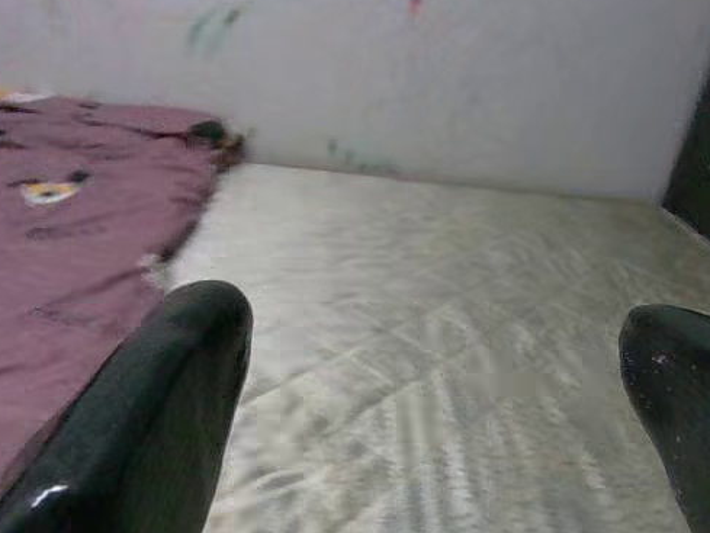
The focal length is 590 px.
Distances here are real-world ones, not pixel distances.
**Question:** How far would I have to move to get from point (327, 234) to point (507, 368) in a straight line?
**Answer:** 44.6 cm

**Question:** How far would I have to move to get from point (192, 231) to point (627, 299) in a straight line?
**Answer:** 76.0 cm

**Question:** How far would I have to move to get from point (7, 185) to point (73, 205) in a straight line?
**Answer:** 13.6 cm

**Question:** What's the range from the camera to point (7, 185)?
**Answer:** 103.5 cm

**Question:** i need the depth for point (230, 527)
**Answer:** 52.2 cm

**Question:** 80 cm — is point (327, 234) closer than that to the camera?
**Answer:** no

